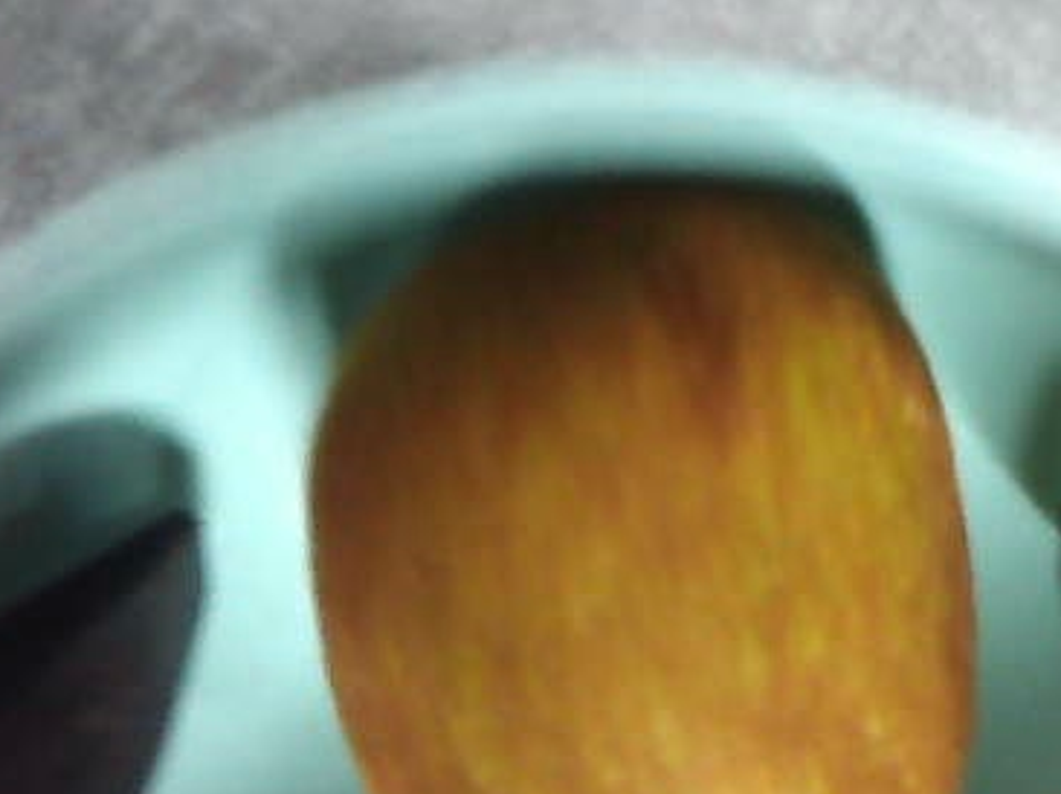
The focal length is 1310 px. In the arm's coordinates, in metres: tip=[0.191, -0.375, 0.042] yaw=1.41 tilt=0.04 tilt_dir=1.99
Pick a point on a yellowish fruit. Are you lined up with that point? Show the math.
Yellowish fruit: at (647, 549)
Spot straight below the gripper: (653, 540)
Error right in the image ≈ -0.001 m
Error up in the image ≈ 0.017 m
Image right, in the arm's axes = (cos(yaw), sin(yaw)) = (cos(1.41), sin(1.41)) = (0.160, 0.987)
Image up, in the arm's axes = (-sin(yaw), cos(yaw)) = (-0.987, 0.160)
Move = error right × image right + error up × image up = -0.001 × (0.160, 0.987) + 0.017 × (-0.987, 0.160) = (-0.017, 0.002) m
Goal = tip + move = (0.191, -0.375) + (-0.017, 0.002) = (0.174, -0.373) m
Length of the move = √((-0.017)² + 0.002²) = 0.017 m
Lined up (within 0.02 m)? 0.017 < 0.02, so yes
